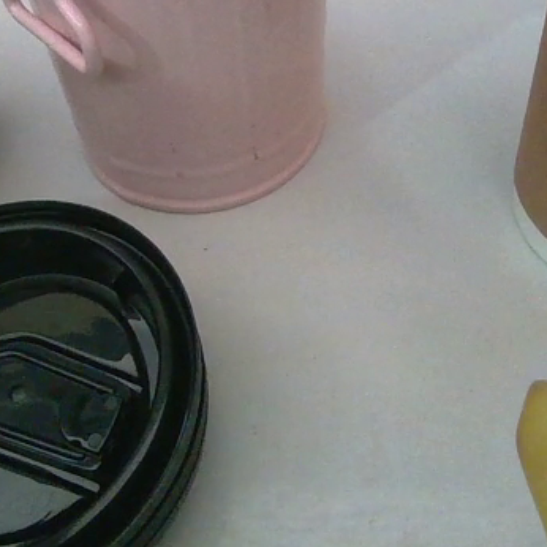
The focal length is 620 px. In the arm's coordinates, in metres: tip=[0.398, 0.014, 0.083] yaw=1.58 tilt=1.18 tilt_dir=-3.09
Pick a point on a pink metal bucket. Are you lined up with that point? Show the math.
Pink metal bucket: at (179, 11)
Going straight down, the gripper lands at: (245, 521)
Gap right in the image: about -0.008 m
Gap up in the image: about 0.093 m
Image right, in the arm's axes = (cos(yaw), sin(yaw)) = (cos(1.58), sin(1.58)) = (-0.009, 1.000)
Image up, in the arm's axes = (-sin(yaw), cos(yaw)) = (-1.000, -0.009)
Move = gap right * image right + gap up * image up = -0.008 * (-0.009, 1.000) + 0.093 * (-1.000, -0.009) = (-0.093, -0.009) m
Goal = tip + move = (0.398, 0.014) + (-0.093, -0.009) = (0.305, 0.005) m
Distance to move = sqrt((-0.093)^2 + (-0.009)^2) = 0.093 m
Lined up (within 0.02 m)? 0.093 >= 0.02, so no
